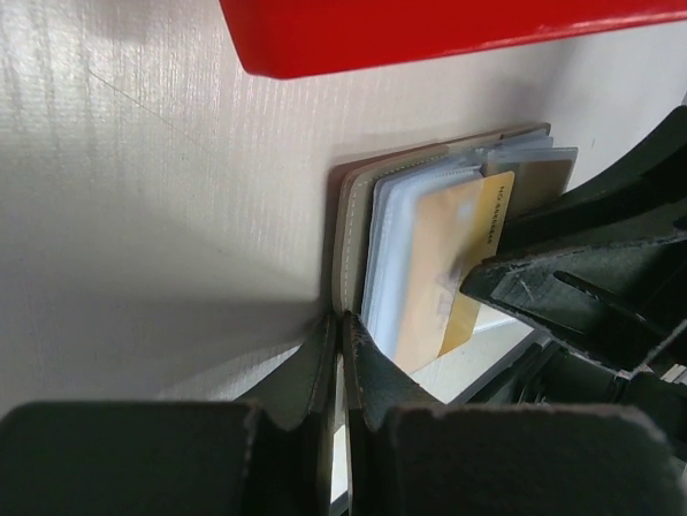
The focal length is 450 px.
From this vantage point, how far off is the point at <615, 279>? Answer in cm. Number only.
=> 16.4
Could you estimate how far the point at <402, 493> is from the camera? Answer in cm. Number only.
=> 2.9
The point at <93, 235> or the point at <621, 363>: which one is nearer the camera?
=> point at <93, 235>
I'm trying to tell which is farther from the camera, the point at <181, 349> or the point at <386, 268>.
=> point at <386, 268>
Please report the distance between the lens and the point at <669, 8>. Answer in cm. Number only.
=> 6.2
Q: distance between the point at <621, 363> and the point at <386, 268>? Answer in cm. Number only.
=> 10.8
What's the distance between the point at <402, 493> and the point at <615, 279>? Answer in cm. Number only.
=> 16.6
How much distance lies between the point at <669, 8> and the point at <93, 235>, point to point? Answer in cm. Number only.
=> 9.7
